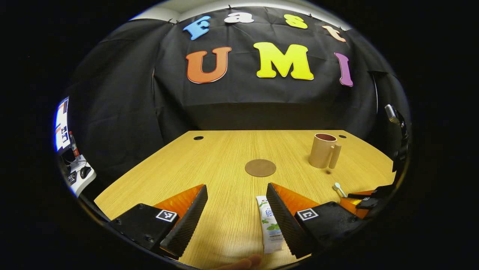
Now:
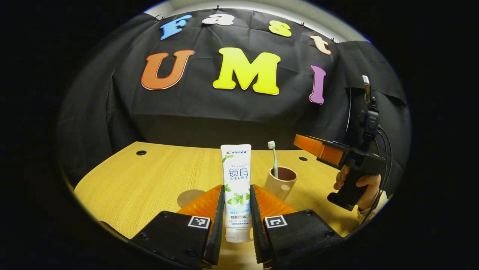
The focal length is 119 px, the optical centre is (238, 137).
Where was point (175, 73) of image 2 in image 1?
[220, 67]
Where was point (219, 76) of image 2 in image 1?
[260, 67]
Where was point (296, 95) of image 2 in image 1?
[328, 79]
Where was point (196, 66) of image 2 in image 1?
[237, 60]
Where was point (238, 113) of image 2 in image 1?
[283, 97]
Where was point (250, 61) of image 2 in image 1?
[283, 53]
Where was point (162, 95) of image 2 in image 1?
[211, 87]
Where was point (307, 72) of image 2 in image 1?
[332, 59]
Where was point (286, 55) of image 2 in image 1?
[311, 45]
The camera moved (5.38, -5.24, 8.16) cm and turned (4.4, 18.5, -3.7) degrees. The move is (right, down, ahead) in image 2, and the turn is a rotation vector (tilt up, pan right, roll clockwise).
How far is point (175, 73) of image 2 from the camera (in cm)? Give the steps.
Same point in image 1: (220, 67)
Lens distortion: too large to triangulate
Depth by eye ≈ 43.9 cm
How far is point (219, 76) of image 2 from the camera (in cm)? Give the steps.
Same point in image 1: (260, 67)
Lens distortion: too large to triangulate
Depth by eye ≈ 49.6 cm
